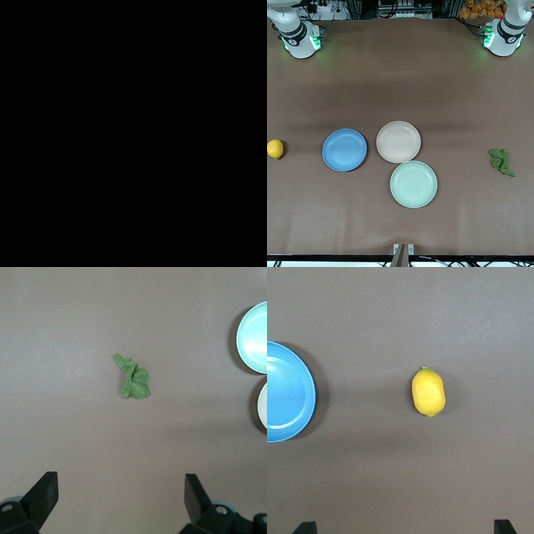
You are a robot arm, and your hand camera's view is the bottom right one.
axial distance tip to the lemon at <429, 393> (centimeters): 37.7
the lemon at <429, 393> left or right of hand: right
